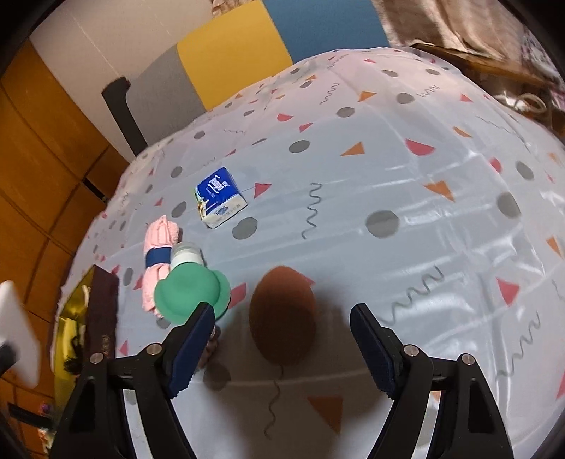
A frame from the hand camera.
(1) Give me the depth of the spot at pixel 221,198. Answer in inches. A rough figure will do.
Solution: Roughly 9 inches.
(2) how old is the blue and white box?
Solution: Can't tell from a photo.
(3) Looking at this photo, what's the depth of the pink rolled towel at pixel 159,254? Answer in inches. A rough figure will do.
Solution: Roughly 8 inches.
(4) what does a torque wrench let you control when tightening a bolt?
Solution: The torque applied to it.
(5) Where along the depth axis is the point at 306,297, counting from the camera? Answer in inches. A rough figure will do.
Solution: Roughly 6 inches.
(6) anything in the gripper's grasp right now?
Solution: No, there's nothing between the two black fingers.
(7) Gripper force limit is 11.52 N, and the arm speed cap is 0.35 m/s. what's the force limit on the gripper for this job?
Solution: The gripper force limit is 11.52 N.
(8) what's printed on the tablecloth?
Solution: It has grey dots, red and orange triangles, and dark squiggly lines on a pale background.
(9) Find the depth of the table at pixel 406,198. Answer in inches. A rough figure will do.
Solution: Roughly 7 inches.
